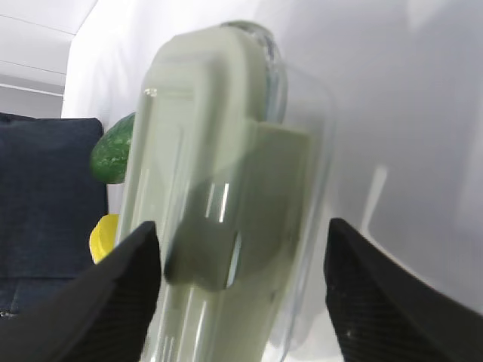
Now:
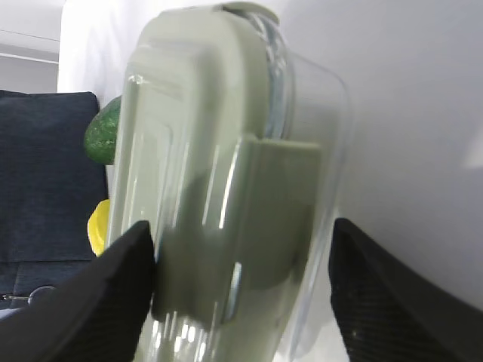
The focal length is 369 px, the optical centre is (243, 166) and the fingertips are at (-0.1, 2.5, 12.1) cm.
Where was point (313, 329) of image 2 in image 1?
[306, 321]
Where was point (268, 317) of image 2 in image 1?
[264, 291]
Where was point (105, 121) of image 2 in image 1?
[112, 139]
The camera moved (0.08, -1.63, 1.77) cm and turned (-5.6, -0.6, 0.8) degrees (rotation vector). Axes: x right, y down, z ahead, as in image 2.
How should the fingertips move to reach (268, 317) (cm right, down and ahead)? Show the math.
Same point in image 1: (264, 291)
Lens distortion: small
Without the rotation = (264, 291) rotated by (5.6, 0.6, -0.8) degrees = (269, 252)
Parallax in y = 252 - 317 = -65 px
Pixels from centre = 252 - 166 = 86 px
Depth = (focal length × move down - pixels from centre × move ahead) / parallax = (369 × (-1.63) - 86 × 1.77) / (-65) = (-601.47 - 152.22) / (-65) = -753.69 / (-65) = 11.6 cm
Right of the camera = (x - centre x) × depth / focal length = (268 - 243) × 11.6 / 369 = 0.8 cm
Down from the camera = (y - centre y) × depth / focal length = (317 - 166) × 11.6 / 369 = 4.7 cm
Offset = (right, down, depth) - fingertips = (0.8, 4.7, 11.6) - (-0.1, 2.5, 12.1) = (0.9, 2.2, -0.5) cm
Is that point where the fingertips would close? maybe
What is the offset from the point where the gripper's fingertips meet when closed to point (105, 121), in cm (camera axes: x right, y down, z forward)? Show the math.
Same point in image 1: (112, 139)
Lens distortion: small
Without the rotation = (112, 139) rotated by (5.6, 0.6, -0.8) degrees = (114, 104)
Parallax in y = 104 - 121 = -17 px
Pixels from centre = 104 - 166 = -62 px
Depth = (focal length × move down - pixels from centre × move ahead) / parallax = (369 × (-1.63) - (-62) × 1.77) / (-17) = (-601.47 - (-109.74)) / (-17) = -491.73 / (-17) = 28.9 cm
Right of the camera = (x - centre x) × depth / focal length = (105 - 243) × 28.9 / 369 = -10.8 cm
Down from the camera = (y - centre y) × depth / focal length = (121 - 166) × 28.9 / 369 = -3.5 cm
Offset = (right, down, depth) - fingertips = (-10.8, -3.5, 28.9) - (-0.1, 2.5, 12.1) = (-10.7, -6.0, 16.8) cm
Is that point where the fingertips would close? no
